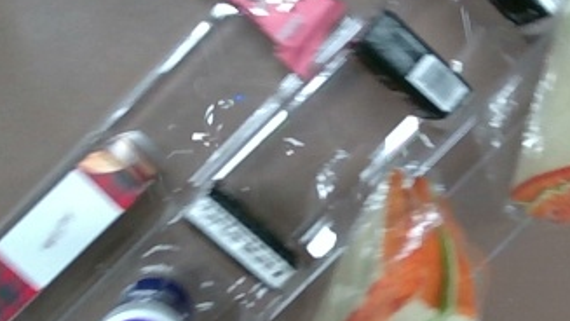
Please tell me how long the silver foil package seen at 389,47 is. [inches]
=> about 2.8 inches
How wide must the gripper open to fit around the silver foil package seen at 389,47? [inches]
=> about 1.3 inches
